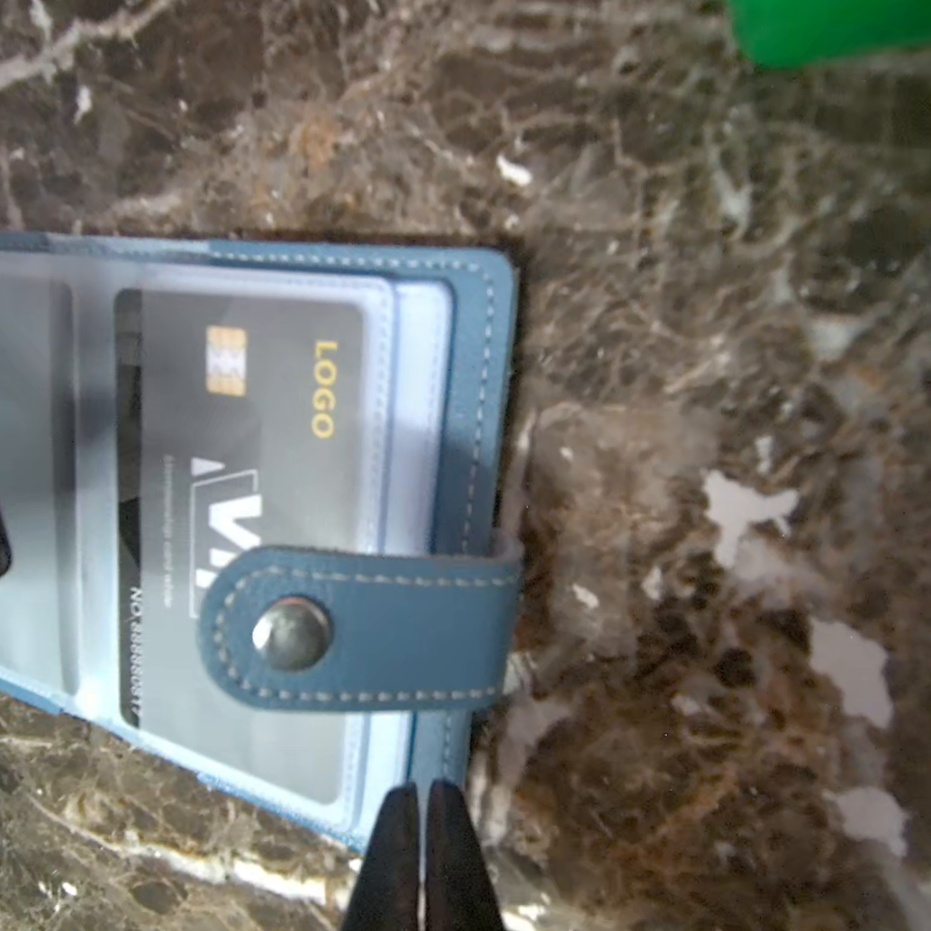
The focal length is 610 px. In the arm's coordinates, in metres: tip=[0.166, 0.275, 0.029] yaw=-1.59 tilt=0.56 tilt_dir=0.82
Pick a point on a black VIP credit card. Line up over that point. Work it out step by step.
Black VIP credit card: at (239, 374)
Where the gripper would land: (452, 758)
Gap right in the image ~ -0.035 m
Gap up in the image ~ 0.064 m
Image right, in the arm's axes = (cos(yaw), sin(yaw)) = (cos(-1.59), sin(-1.59)) = (-0.019, -1.000)
Image up, in the arm's axes = (-sin(yaw), cos(yaw)) = (1.000, -0.019)
Move = gap right * image right + gap up * image up = -0.035 * (-0.019, -1.000) + 0.064 * (1.000, -0.019) = (0.065, 0.034) m
New position = tip + move = (0.166, 0.275) + (0.065, 0.034) = (0.231, 0.309) m
Length of the move = sqrt(0.065**2 + 0.034**2) = 0.073 m
Lined up already (within 0.02 m)? 0.073 >= 0.02, so no
